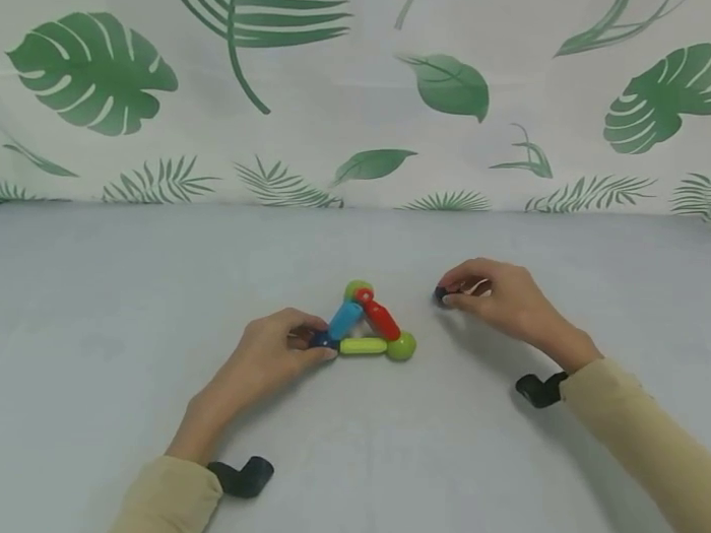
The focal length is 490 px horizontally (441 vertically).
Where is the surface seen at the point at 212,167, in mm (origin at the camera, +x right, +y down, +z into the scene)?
(-187, -143, 640)

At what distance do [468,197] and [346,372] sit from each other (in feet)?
1.015

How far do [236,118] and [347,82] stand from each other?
0.456 feet

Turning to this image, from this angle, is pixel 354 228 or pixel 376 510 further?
pixel 354 228

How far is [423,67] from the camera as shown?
0.452 meters

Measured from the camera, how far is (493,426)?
521 mm

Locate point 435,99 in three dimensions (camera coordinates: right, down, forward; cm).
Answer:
(7.9, -18.5, 48.3)

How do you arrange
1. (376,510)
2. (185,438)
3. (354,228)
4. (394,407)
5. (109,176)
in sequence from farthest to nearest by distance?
(354,228), (109,176), (394,407), (376,510), (185,438)

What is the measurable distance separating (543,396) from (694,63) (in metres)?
0.389

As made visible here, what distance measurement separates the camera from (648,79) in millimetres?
477

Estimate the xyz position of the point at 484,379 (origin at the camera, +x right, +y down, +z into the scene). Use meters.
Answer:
(0.144, 0.140, 0.550)

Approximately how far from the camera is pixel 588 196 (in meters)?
0.672

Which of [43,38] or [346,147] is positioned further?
[346,147]

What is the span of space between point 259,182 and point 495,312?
34.4cm

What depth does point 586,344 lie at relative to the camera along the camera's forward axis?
44.9cm

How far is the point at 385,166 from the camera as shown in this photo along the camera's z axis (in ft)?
1.993

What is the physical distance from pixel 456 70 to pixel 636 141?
24.5 centimetres

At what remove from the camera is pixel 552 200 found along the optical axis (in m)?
0.678

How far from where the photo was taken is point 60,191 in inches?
24.40

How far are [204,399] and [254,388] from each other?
4.4 cm

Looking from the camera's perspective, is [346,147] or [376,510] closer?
[376,510]

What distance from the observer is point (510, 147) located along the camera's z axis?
0.560 metres

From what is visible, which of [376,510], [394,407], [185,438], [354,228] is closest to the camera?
[185,438]
